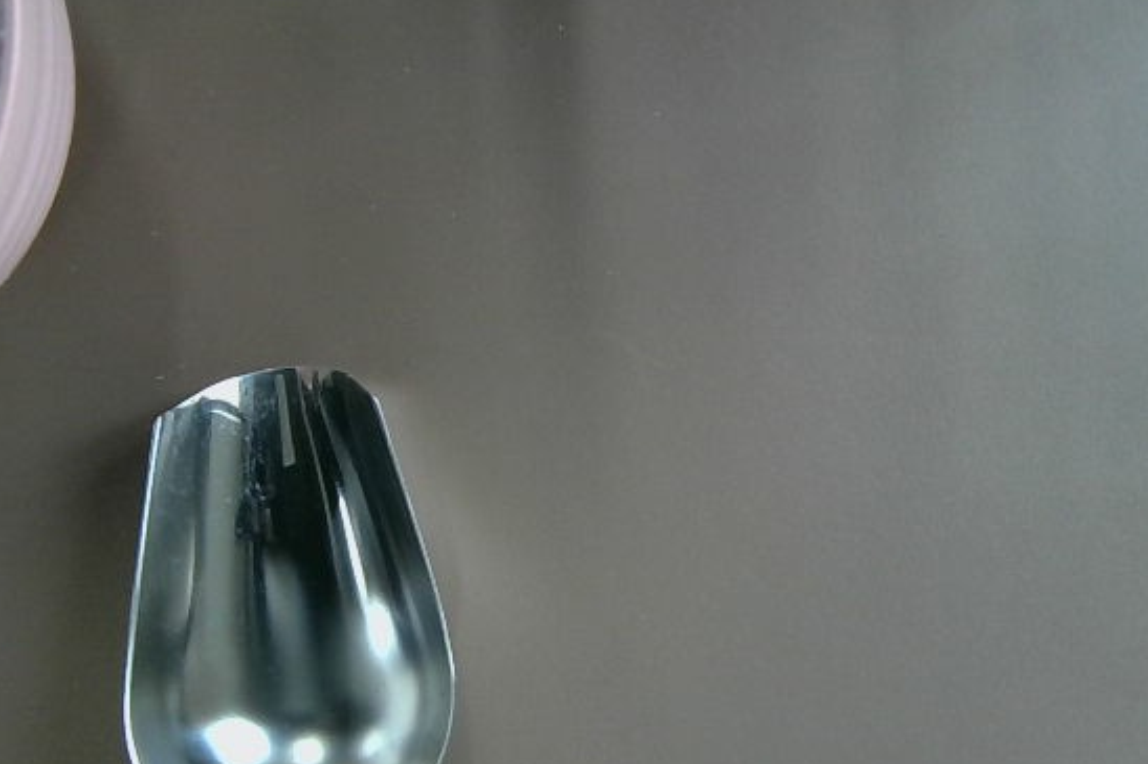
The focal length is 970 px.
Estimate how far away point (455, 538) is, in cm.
32.0
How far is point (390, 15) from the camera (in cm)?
31.1
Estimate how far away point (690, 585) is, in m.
0.319
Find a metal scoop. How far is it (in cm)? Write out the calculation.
Location: (285, 620)
Edges: (129, 628), (451, 649)
Span in pixels = √((451 - 129)² + (649 - 628)²) = 323 px
Actual span ≈ 9.6 cm
Depth = focal length · actual span / span in pixels = 970 · 9.6 / 323 = 28.8 cm
